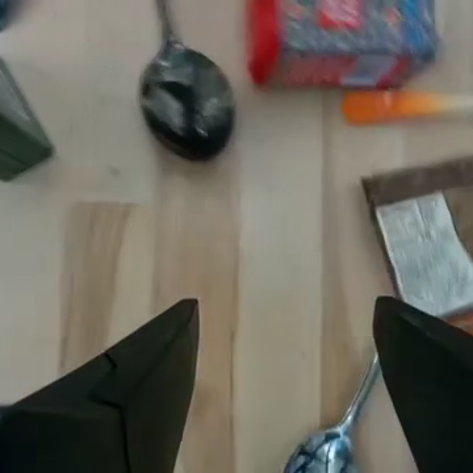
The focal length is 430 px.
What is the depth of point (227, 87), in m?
0.202
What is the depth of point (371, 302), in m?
0.229
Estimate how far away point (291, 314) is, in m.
0.223
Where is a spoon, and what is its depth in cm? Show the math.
Location: (185, 87)
Edge pixels: (143, 111), (209, 59)
Span in pixels = sqrt((209 - 143)^2 + (111 - 59)^2) = 84 px
Real span ≈ 4.1 cm
Distance from the camera = focal length * real span / span in pixels = 430 * 4.1 / 84 = 21.0 cm
